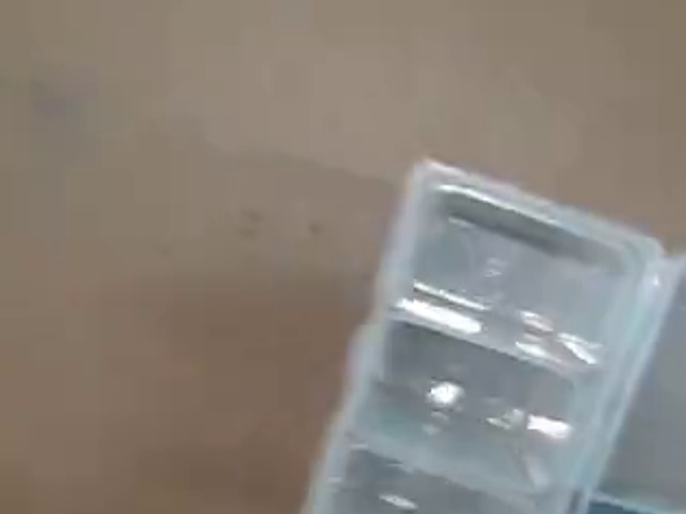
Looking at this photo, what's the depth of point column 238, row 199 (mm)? 451
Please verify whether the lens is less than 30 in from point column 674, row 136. Yes
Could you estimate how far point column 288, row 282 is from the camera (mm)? 451
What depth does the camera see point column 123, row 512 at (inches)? 18.2
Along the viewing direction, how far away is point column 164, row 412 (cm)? 45.9
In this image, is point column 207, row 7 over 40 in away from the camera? No
